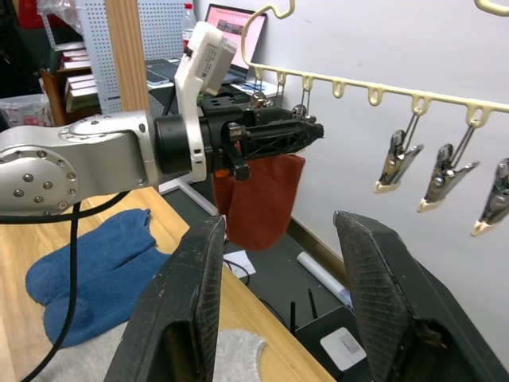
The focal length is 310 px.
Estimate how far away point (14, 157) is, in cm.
19.7
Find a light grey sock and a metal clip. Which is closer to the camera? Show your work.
Light grey sock: at (83, 362), depth ≈ 29.7 cm
Metal clip: at (400, 158), depth ≈ 22.9 cm
Compare the depths: 22.9 < 29.7
Closer to the camera: metal clip
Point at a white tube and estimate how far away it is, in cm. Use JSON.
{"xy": [342, 294], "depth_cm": 107.4}
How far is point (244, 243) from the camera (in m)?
0.400
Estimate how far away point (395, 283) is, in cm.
6.5
